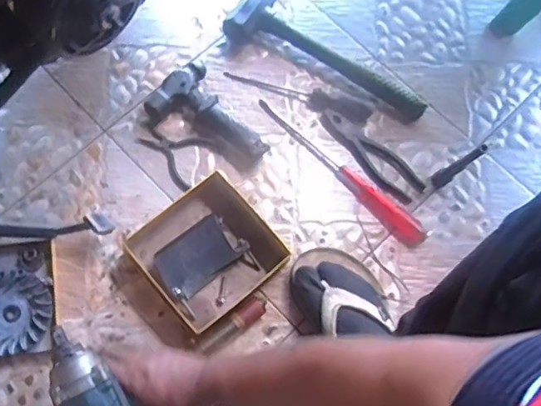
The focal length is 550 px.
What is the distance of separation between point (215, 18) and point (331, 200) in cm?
36.4

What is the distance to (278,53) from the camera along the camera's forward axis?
3.013 feet

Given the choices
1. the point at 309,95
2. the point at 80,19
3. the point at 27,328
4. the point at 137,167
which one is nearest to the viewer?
the point at 80,19

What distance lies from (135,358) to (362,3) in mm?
706

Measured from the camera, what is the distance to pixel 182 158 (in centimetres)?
81.4

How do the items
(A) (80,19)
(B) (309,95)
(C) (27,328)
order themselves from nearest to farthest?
(A) (80,19)
(C) (27,328)
(B) (309,95)

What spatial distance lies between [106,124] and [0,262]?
260 mm

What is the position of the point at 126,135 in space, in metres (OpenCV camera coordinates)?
(-0.221, -0.102, 0.811)

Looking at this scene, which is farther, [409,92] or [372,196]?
[409,92]

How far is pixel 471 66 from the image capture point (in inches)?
38.14

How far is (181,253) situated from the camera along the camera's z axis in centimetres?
73.7

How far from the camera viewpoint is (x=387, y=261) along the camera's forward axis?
823 mm

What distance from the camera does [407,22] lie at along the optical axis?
981 millimetres

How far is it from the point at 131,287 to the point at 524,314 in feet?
1.617

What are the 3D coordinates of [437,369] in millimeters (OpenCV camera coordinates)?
(101, 105, 358)

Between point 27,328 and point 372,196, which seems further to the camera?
point 372,196

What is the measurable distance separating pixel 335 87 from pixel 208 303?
0.401m

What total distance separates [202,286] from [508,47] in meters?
0.664

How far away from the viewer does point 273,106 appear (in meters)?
0.874

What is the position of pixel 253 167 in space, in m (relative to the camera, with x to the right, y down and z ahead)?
(-0.030, -0.052, 0.822)

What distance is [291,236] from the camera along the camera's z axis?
2.646 feet

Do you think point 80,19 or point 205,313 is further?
point 205,313

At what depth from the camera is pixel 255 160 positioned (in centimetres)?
82.0
